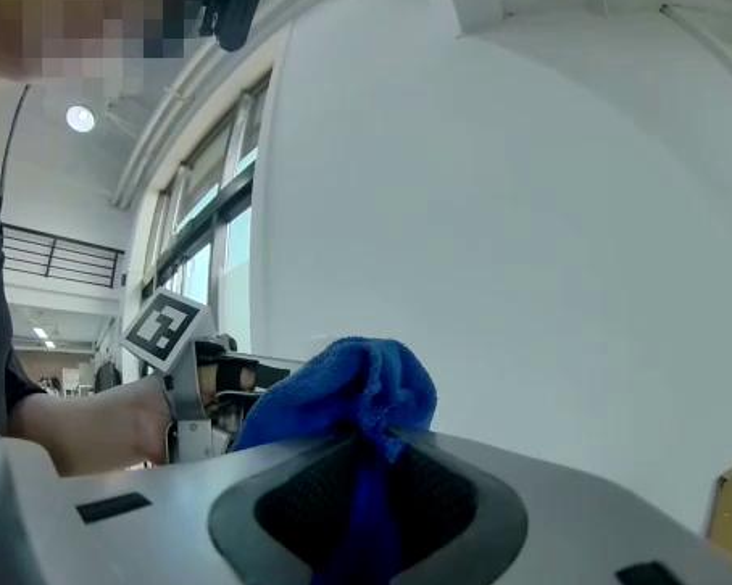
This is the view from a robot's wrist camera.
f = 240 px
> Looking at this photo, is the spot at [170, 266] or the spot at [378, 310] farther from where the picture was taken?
The spot at [170, 266].
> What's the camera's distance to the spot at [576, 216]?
About 46.0 cm.
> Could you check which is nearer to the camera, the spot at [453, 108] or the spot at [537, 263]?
The spot at [537, 263].
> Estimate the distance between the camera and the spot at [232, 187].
About 173.6 cm.
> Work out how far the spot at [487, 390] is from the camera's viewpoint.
About 50.3 cm.
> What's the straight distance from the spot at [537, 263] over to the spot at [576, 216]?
About 15.9 cm.
